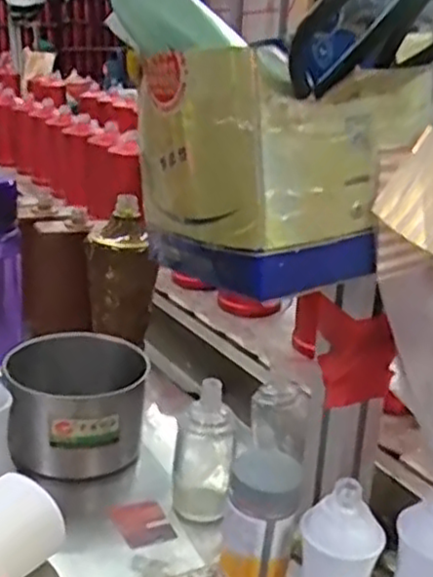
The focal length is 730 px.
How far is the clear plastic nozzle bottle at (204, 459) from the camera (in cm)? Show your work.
Opposite edges: (213, 377), (196, 522)
Physical size ≈ 12.8 cm
Size in pixels = sqrt((213 - 196)^2 + (522 - 377)^2) = 146 px
Depth = focal length * physical size / size in pixels = 730 * 12.8 / 146 = 64.0 cm
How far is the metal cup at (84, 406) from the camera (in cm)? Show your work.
Opposite edges: (75, 332), (75, 480)
Physical size ≈ 14.5 cm
Size in pixels = 480 - 332 = 148 px
Depth = focal length * physical size / size in pixels = 730 * 14.5 / 148 = 71.5 cm
